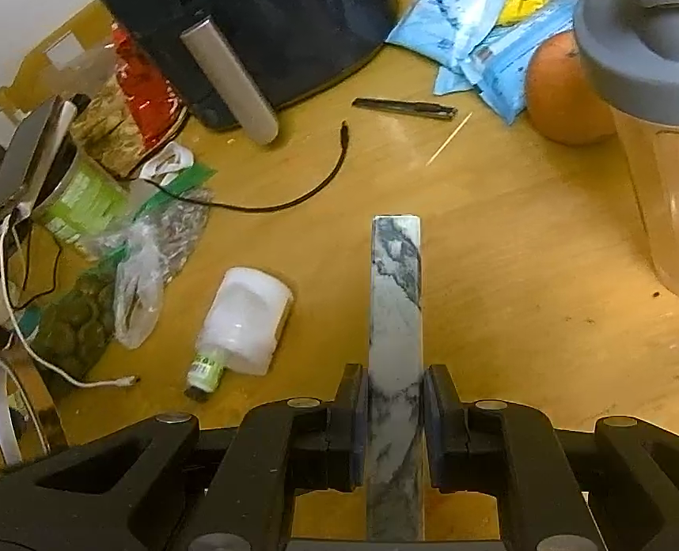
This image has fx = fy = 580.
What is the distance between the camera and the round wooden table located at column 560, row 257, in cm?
Around 35.1 cm.
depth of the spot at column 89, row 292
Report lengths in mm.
551 mm.
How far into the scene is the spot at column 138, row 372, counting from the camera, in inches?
I'd estimate 20.0 in.
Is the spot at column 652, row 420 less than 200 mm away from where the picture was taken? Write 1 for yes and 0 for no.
0
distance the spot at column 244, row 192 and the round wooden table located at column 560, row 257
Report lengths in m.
I'd say 0.322 m.
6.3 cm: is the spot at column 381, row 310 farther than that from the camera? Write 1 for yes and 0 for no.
1
